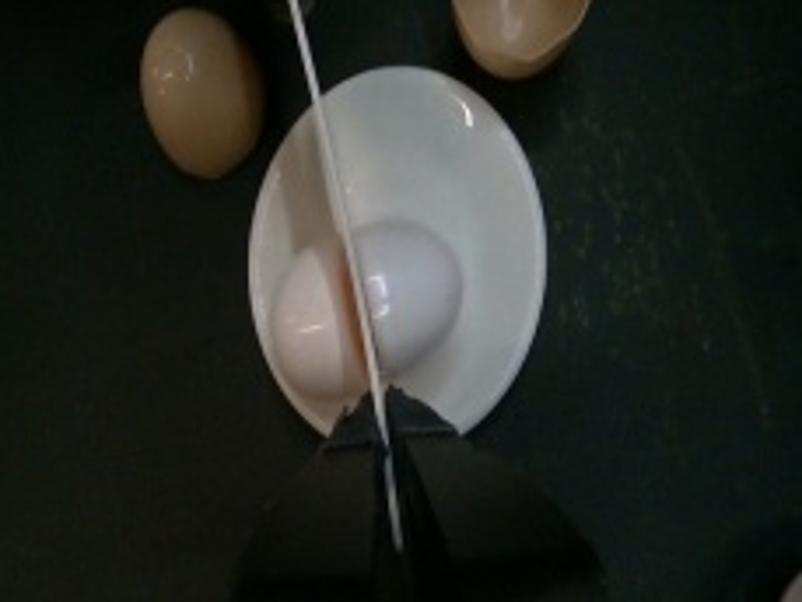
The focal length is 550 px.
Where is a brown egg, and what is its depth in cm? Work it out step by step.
Location: (204, 89)
Edges: (145, 92), (260, 92)
Size in pixels = 260 − 145 = 115 px
Actual size ≈ 4.0 cm
Distance = focal length × actual size / size in pixels = 550 × 4.0 / 115 = 19.1 cm
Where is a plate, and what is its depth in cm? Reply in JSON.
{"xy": [408, 145], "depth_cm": 19.0}
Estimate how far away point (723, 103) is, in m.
0.183
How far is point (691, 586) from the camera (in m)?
0.171
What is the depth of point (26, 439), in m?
0.214
